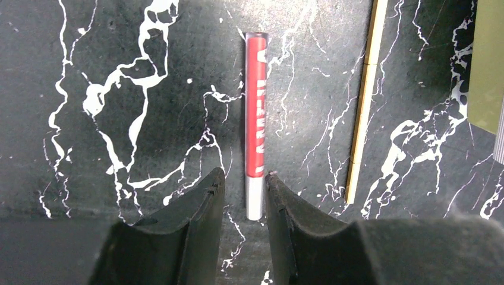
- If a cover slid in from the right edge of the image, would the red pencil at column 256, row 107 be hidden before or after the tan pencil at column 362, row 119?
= after
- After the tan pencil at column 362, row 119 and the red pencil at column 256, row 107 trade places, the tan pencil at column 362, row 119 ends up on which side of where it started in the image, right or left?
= left
